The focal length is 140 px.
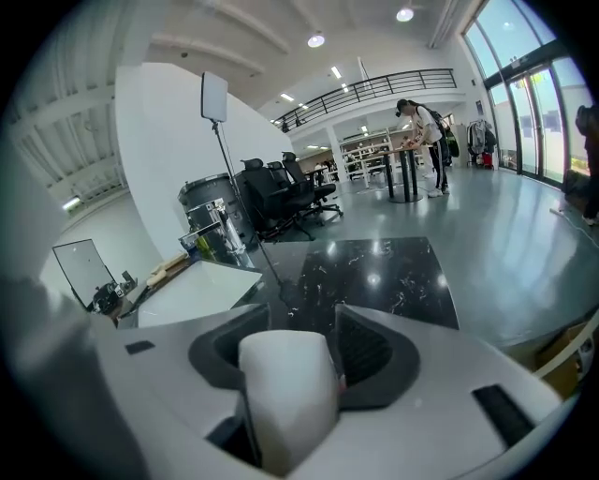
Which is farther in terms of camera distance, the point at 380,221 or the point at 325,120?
the point at 325,120

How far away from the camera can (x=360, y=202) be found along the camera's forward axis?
2348 mm

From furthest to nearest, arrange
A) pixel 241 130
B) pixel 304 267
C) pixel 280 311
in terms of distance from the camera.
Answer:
1. pixel 241 130
2. pixel 304 267
3. pixel 280 311

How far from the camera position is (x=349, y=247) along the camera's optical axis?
0.26 m

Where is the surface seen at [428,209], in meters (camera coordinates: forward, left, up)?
(1.374, -1.565, 0.336)

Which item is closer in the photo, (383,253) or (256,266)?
(383,253)

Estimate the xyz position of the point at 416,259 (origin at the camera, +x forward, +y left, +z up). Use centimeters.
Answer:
(17.5, -17.2, -3.3)

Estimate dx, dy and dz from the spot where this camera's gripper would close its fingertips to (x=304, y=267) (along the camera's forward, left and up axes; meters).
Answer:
(0.145, -0.014, -0.003)

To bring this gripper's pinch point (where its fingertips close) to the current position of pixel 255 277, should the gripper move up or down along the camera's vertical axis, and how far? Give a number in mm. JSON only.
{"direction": "down", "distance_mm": 32}

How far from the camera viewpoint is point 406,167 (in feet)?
4.94

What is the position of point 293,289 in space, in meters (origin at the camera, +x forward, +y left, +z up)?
(0.210, 0.011, -0.081)

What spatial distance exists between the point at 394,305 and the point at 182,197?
174.5 centimetres

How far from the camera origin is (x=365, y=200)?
2.42 m

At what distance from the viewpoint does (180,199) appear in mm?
1192

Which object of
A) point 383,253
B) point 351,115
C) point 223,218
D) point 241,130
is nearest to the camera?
point 383,253

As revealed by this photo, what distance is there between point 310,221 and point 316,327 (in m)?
2.17

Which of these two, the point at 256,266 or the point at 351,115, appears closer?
the point at 256,266

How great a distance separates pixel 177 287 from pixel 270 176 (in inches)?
71.43

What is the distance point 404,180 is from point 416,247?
80.02 inches

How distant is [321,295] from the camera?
0.596 feet

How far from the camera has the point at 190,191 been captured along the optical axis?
3.831ft

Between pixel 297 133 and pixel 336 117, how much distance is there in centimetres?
160.4

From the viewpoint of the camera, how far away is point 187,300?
27.5 cm

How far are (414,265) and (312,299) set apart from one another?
15.2cm

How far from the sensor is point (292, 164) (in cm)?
205.6

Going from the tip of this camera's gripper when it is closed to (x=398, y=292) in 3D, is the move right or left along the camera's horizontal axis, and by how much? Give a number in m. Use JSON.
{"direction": "right", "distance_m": 0.123}

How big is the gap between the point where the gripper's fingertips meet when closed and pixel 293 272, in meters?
0.14
